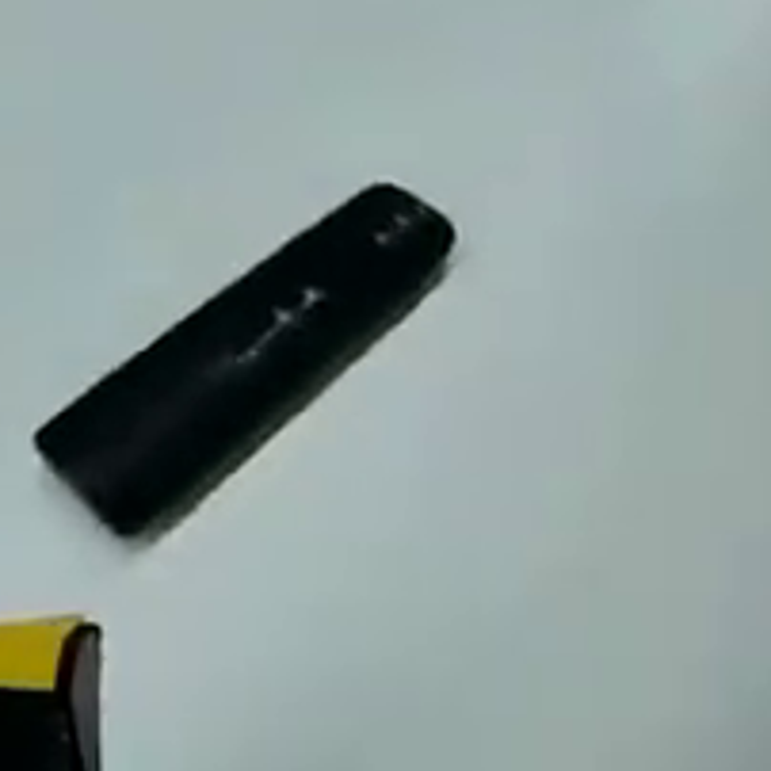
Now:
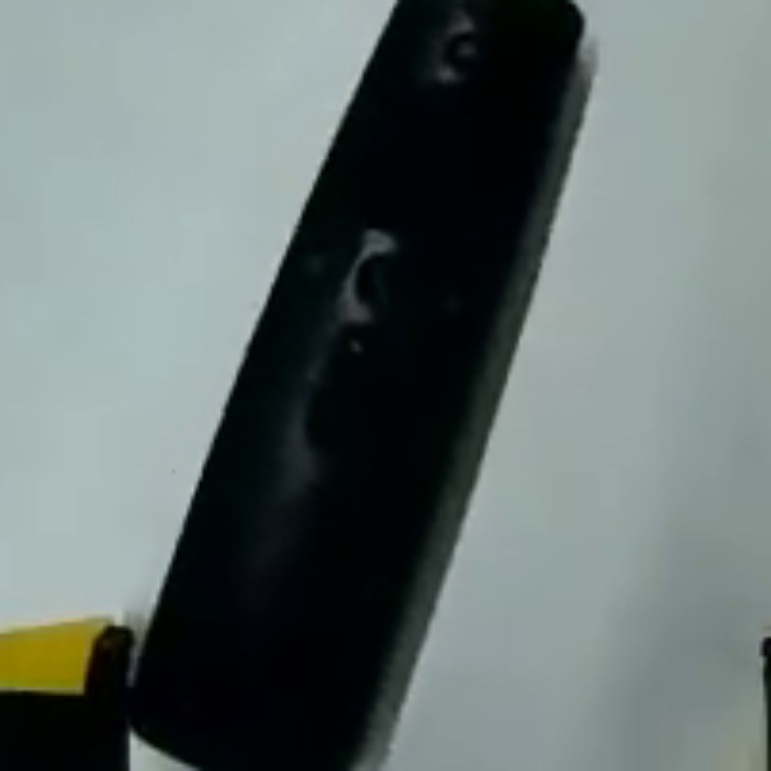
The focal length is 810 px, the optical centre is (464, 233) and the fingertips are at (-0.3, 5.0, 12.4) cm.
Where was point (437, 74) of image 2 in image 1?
[373, 234]
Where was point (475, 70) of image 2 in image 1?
[393, 241]
